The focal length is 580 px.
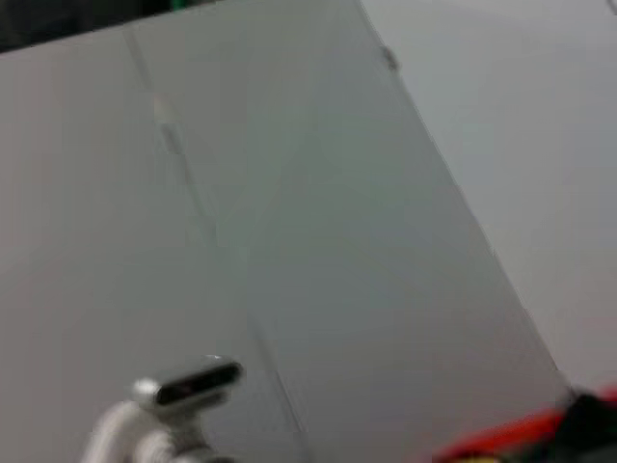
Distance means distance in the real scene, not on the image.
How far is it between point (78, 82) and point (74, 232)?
9.39 inches

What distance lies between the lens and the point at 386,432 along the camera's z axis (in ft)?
2.584

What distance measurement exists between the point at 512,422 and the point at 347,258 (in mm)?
331

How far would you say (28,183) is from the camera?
0.805 meters

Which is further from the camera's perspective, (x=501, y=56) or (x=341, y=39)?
(x=341, y=39)

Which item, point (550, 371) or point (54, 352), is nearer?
point (54, 352)

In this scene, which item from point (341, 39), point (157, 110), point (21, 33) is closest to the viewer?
point (157, 110)

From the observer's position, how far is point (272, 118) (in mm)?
944

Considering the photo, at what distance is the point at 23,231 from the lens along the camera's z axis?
783 mm

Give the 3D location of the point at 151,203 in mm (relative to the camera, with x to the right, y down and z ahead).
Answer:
(-234, -43, 838)

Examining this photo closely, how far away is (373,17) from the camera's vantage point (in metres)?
1.062

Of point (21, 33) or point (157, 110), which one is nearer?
point (157, 110)

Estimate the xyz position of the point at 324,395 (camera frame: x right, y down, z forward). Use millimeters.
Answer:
(12, 220, 790)

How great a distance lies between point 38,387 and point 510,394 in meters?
0.645

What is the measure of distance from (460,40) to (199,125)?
0.413 meters

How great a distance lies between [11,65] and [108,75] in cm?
13.6

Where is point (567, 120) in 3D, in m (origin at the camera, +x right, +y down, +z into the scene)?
(0.316, -0.142, 0.739)

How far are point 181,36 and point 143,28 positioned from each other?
6.0 cm

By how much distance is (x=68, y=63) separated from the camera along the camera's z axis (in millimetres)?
882

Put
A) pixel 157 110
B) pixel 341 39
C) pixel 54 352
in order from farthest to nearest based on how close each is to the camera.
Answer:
pixel 341 39 > pixel 157 110 > pixel 54 352

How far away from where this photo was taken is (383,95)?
1026 millimetres

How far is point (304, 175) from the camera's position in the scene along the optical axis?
36.29 inches

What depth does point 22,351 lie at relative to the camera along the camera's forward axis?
744mm
